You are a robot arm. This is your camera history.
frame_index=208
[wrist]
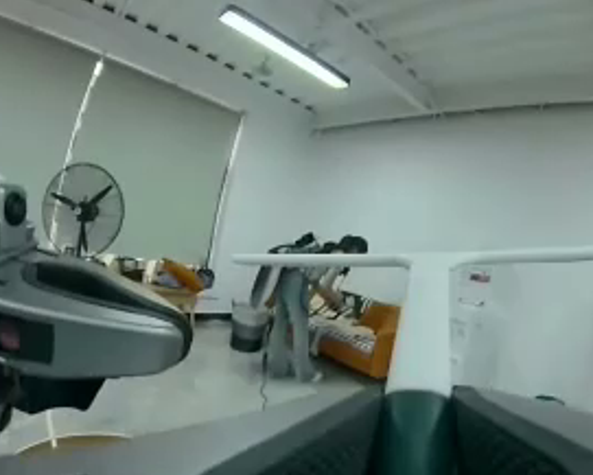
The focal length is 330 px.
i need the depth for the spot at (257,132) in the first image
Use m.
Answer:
roughly 4.21 m
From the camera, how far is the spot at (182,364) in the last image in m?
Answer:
roughly 2.70 m
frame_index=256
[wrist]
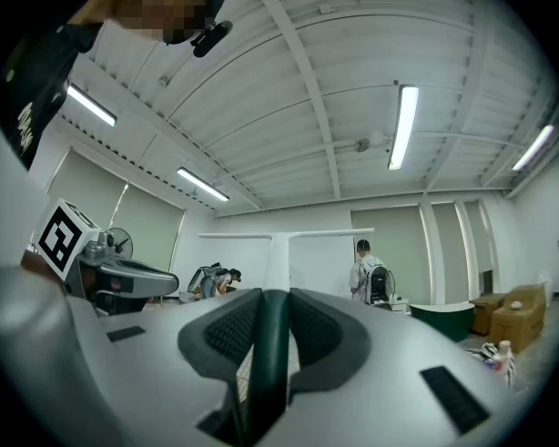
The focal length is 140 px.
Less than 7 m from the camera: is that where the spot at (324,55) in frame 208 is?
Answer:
yes
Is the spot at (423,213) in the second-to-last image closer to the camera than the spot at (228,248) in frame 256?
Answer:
yes
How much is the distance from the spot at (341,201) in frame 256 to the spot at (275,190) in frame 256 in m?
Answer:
roughly 1.46 m
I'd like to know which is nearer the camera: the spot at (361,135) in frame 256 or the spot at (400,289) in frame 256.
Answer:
the spot at (361,135) in frame 256
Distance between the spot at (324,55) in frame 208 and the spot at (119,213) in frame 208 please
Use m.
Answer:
roughly 2.24 m
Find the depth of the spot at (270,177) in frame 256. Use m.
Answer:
roughly 2.50 m
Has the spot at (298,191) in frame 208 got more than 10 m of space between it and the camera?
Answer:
no
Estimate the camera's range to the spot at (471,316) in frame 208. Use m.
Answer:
roughly 2.14 m
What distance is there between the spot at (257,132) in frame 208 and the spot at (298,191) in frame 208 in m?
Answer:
roughly 0.95 m
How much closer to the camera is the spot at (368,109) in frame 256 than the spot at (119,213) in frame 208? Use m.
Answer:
1.73 m
